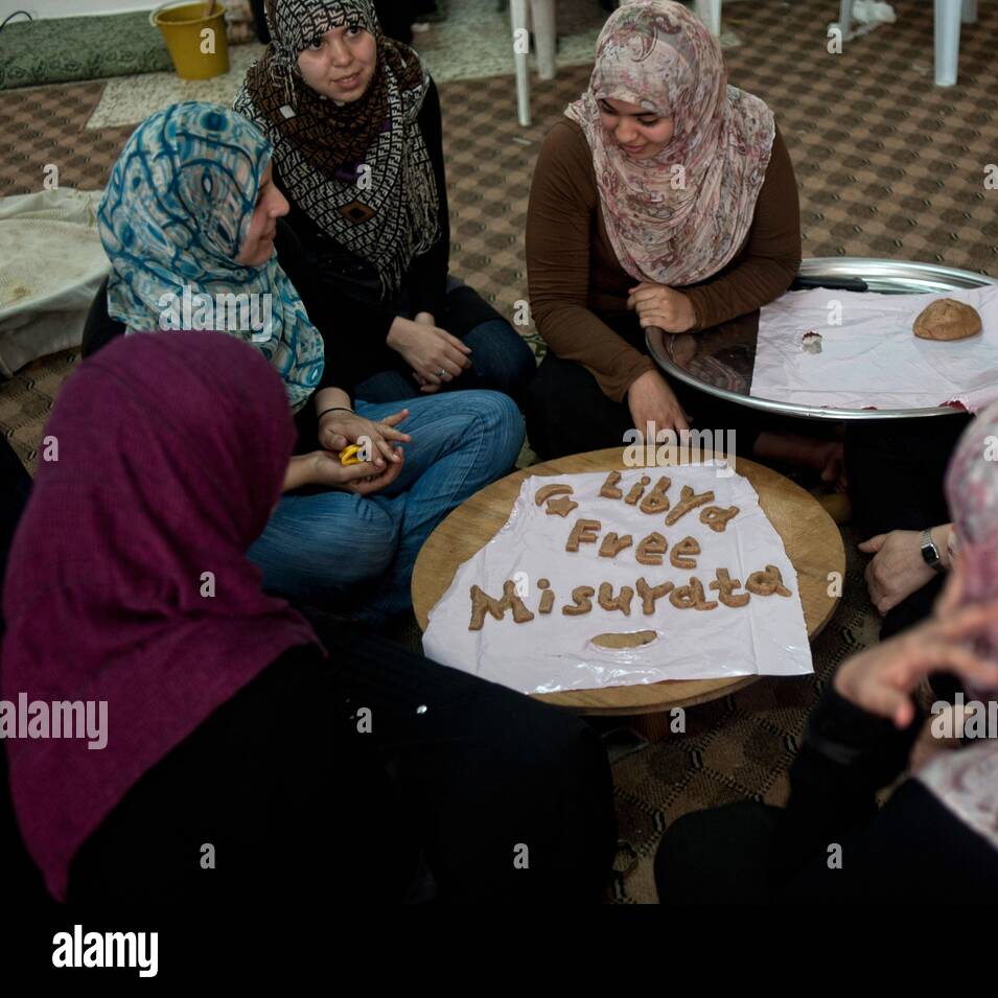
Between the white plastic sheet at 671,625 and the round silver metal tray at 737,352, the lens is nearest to the white plastic sheet.
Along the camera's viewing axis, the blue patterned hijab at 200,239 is 231.9 cm out.
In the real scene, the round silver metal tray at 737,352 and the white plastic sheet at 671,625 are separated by 58.8 cm, point to point.
